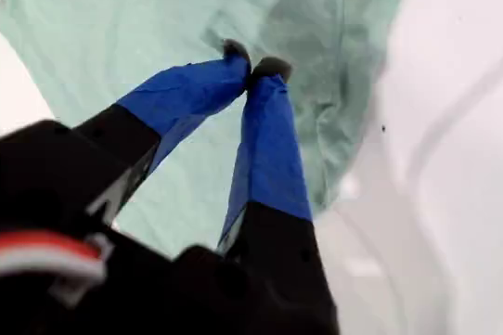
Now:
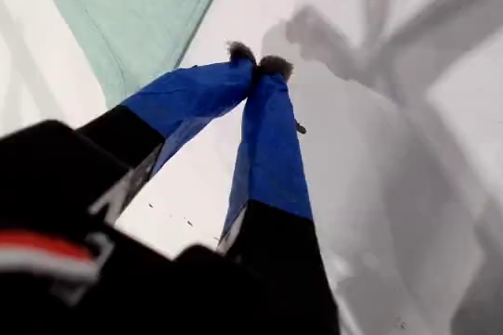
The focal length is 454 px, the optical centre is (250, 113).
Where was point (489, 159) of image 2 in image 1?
out of view
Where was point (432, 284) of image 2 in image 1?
out of view
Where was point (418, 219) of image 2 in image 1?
out of view
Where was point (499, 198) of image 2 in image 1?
out of view
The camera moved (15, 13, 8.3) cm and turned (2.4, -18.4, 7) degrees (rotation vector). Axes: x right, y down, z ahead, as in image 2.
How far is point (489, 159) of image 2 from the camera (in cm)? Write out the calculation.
Match in image 1: out of view, so can't triangulate
Depth: about 16.0 cm
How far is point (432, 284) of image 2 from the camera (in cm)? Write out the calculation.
Match in image 1: out of view, so can't triangulate
Depth: about 18.5 cm
